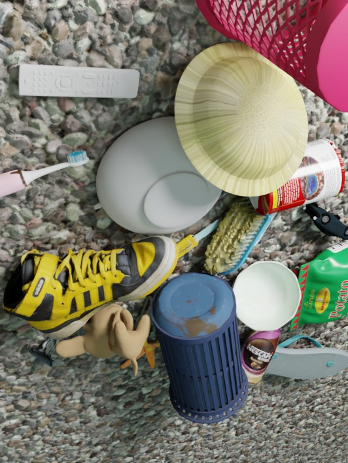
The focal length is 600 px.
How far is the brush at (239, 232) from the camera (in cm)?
91.1
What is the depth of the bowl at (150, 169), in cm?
77.7
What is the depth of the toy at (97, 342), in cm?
89.5
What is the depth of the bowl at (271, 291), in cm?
99.9
